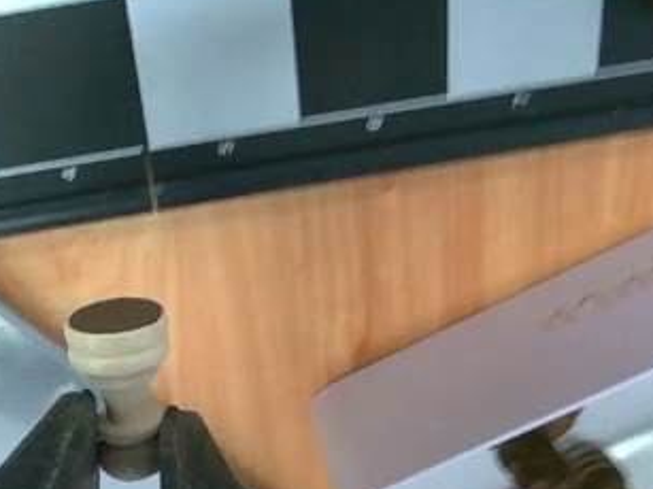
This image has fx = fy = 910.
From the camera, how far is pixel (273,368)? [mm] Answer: 269 mm
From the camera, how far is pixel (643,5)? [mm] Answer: 227 mm
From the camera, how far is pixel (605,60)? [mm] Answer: 230 mm
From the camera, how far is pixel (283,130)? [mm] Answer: 218 mm
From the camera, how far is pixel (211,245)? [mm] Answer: 248 mm
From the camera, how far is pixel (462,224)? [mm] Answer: 264 mm
